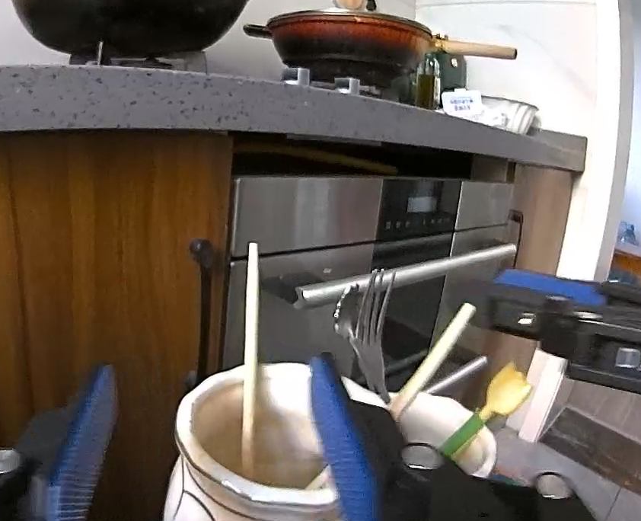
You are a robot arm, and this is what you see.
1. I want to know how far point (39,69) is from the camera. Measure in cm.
23.6
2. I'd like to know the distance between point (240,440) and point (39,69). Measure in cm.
24.6
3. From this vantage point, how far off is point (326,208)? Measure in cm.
48.4
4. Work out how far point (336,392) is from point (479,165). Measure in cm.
81.3
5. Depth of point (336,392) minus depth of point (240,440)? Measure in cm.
-7.6
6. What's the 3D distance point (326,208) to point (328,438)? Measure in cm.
38.8
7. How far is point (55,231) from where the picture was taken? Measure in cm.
29.9
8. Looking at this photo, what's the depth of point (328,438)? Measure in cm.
10.9
